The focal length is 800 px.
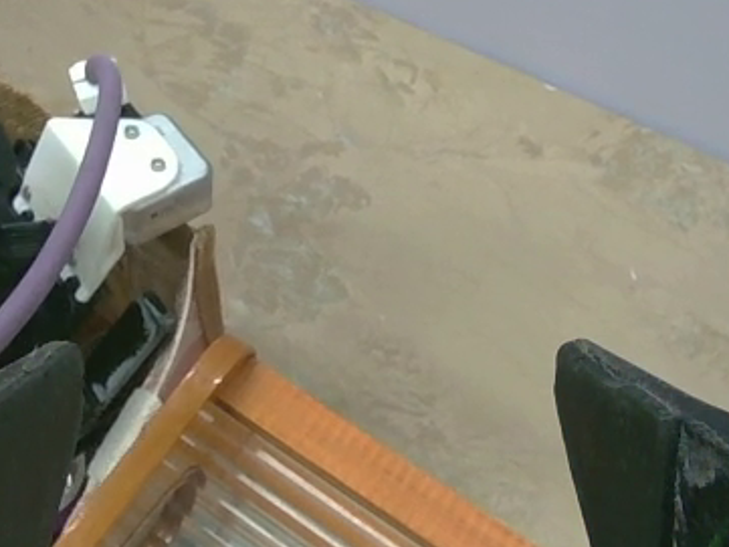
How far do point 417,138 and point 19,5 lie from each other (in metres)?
0.37

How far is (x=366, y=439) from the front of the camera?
26.9cm

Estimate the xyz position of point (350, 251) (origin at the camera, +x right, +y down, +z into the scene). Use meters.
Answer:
(-0.012, -0.018, 0.623)

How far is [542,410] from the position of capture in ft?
1.94

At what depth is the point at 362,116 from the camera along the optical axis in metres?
0.67

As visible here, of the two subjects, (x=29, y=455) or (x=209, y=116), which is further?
(x=209, y=116)

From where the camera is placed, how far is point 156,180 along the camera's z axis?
0.953 feet

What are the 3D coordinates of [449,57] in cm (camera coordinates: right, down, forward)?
(7.5, -19.2, 71.0)

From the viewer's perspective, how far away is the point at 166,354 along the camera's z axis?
31.8 cm

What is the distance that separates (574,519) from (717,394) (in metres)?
0.15

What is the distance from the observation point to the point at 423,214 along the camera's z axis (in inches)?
25.34

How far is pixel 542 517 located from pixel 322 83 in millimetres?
391

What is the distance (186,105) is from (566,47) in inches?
12.71

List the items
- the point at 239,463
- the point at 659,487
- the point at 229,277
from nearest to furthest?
the point at 659,487 < the point at 239,463 < the point at 229,277

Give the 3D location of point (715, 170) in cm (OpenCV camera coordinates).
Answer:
(30.2, -8.9, 69.5)

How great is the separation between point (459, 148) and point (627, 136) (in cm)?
15.1

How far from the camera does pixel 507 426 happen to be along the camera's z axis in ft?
1.91

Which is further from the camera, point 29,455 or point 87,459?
point 87,459

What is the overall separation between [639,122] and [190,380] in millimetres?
567

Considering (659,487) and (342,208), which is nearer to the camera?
(659,487)

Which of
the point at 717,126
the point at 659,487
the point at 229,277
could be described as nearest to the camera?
the point at 659,487

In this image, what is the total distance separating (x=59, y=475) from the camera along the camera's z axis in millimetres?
134

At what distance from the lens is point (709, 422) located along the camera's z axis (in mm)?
101
